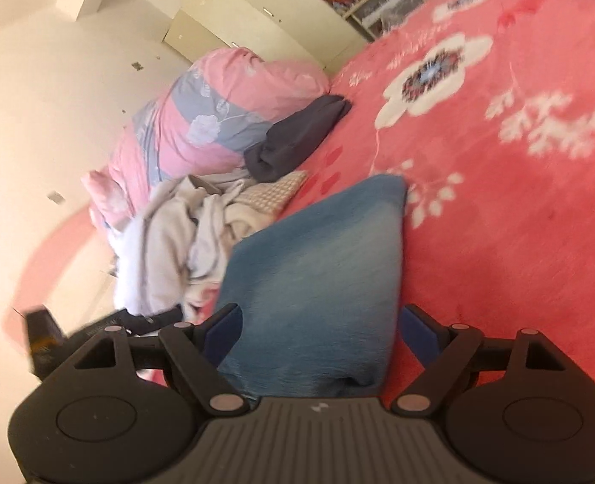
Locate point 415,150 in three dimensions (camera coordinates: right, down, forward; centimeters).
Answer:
(12.5, -9.8, 31.4)

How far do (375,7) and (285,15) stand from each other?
62.4 cm

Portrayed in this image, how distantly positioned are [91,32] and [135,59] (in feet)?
1.583

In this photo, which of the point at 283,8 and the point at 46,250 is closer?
the point at 46,250

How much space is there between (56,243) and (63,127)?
0.722m

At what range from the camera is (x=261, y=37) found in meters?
1.927

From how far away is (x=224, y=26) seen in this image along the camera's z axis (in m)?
1.886

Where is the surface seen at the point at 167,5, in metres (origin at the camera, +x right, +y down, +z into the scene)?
(-1.260, -2.172, 2.174)

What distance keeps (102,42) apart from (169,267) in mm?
2198

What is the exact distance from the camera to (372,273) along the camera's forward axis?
21.1 centimetres

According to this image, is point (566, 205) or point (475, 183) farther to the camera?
point (475, 183)

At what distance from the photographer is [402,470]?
0.121 ft

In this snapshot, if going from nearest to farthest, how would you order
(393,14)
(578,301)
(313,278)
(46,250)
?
(578,301) → (313,278) → (46,250) → (393,14)

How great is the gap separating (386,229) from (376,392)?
12.1cm

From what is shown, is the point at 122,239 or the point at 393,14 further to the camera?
the point at 393,14

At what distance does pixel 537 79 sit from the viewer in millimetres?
204

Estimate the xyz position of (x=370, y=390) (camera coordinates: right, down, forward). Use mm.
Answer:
(39, 83, 161)

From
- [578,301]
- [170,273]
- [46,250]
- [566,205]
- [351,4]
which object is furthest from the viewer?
[351,4]

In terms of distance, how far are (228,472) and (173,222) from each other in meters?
0.659

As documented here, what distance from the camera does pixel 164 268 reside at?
0.617m

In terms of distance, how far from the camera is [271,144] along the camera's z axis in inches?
31.01

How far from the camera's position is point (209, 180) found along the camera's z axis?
851mm

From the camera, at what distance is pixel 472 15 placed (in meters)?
0.432
